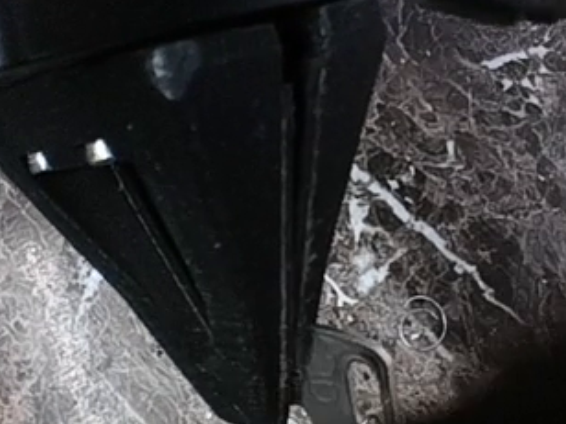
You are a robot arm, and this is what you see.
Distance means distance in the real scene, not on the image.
Distance (the spot at x=127, y=256, the spot at x=517, y=268) - 7.9 inches
the spot at x=127, y=256 depth from viewpoint - 4.5 inches
camera-to-spot at x=539, y=329 distance - 10.1 inches
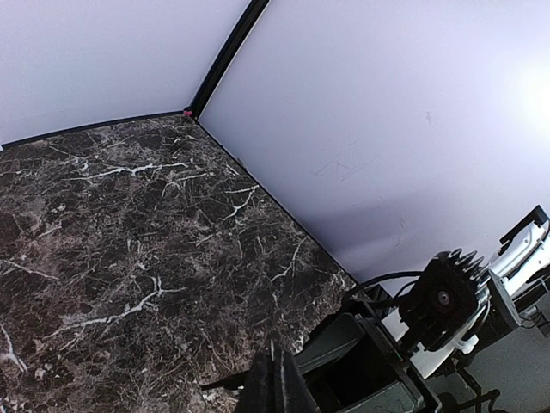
Distance (the spot at x=450, y=385, the spot at x=449, y=16) - 36.4 inches
the spot at x=253, y=151 depth from viewpoint - 32.0 inches
camera-to-spot at x=491, y=118 distance - 19.0 inches
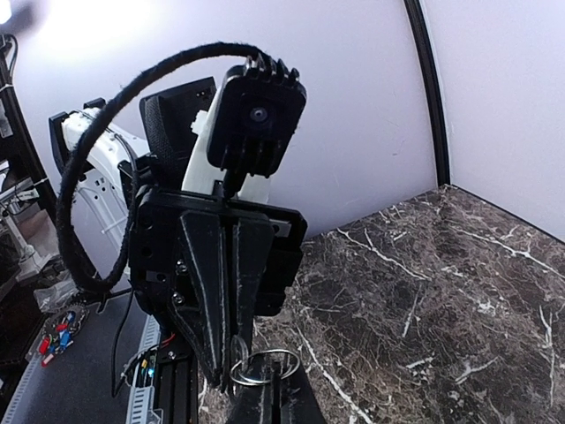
Distance (the spot at x=295, y=306, the spot at x=446, y=381) - 11.5 inches
the spot at x=295, y=306 depth from viewpoint - 20.6 inches
camera-to-spot at x=181, y=301 distance - 6.0 inches
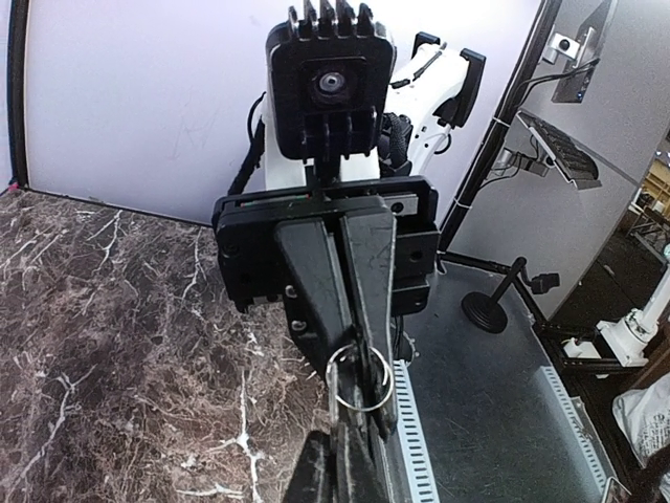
Distance (the spot at x=372, y=24, the spot at x=213, y=453) - 16.1 inches
the spot at x=372, y=24 depth from viewpoint - 3.2 inches
camera-to-spot at x=231, y=315 distance - 20.4 inches
